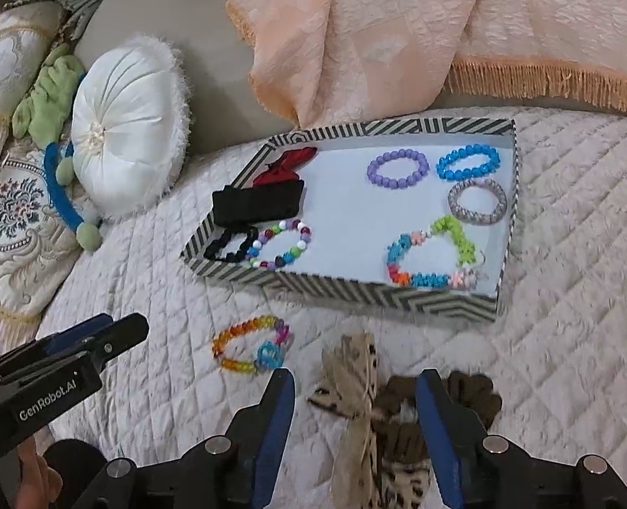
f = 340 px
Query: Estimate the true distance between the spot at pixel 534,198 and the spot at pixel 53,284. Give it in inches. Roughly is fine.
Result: 35 in
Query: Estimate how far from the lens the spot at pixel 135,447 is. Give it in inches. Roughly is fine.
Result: 11 in
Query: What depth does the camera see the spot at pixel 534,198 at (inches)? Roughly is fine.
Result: 11 in
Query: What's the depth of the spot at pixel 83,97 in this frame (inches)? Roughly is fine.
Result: 23 in
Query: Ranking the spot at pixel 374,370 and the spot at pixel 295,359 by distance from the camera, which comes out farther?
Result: The spot at pixel 295,359
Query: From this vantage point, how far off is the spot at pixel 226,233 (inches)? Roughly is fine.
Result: 16 in
